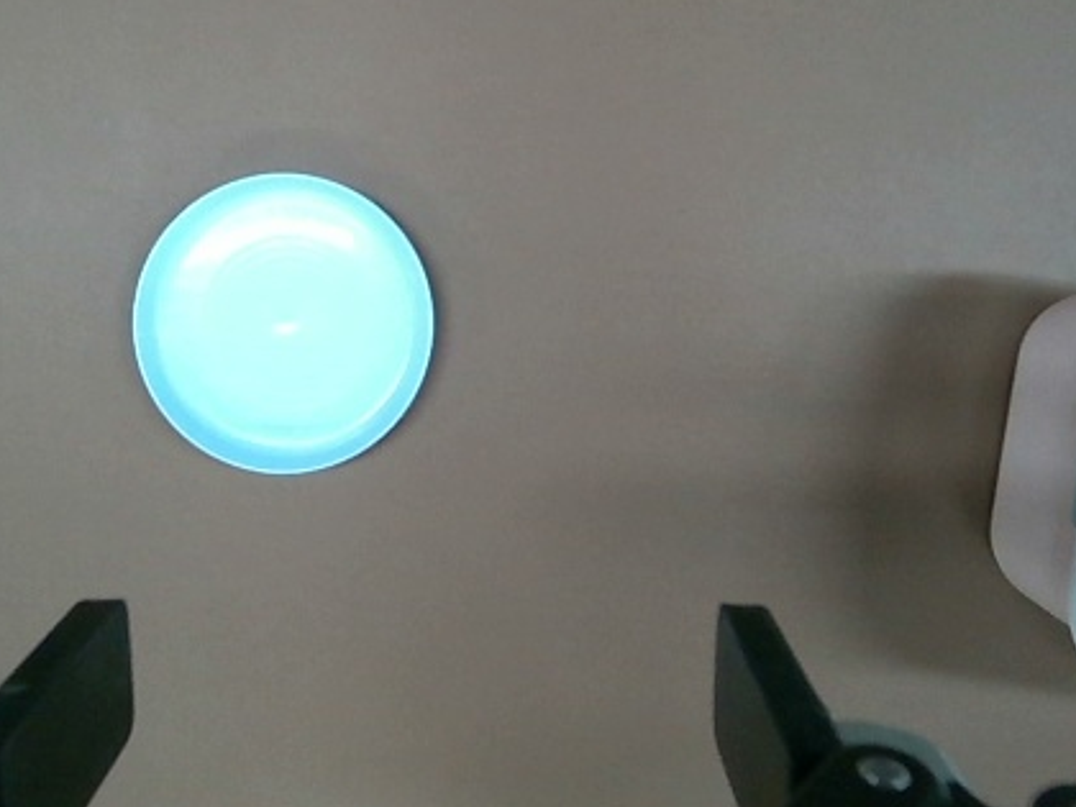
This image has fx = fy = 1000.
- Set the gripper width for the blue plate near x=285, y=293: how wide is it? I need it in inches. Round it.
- Maybe 7 in.
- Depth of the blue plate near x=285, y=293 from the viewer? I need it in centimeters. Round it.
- Looks like 63 cm.
